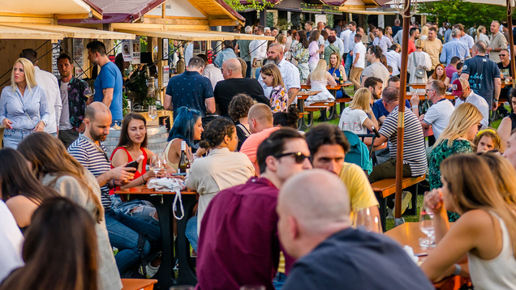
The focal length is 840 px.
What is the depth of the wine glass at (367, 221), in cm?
420.3
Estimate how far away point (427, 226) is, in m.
4.80
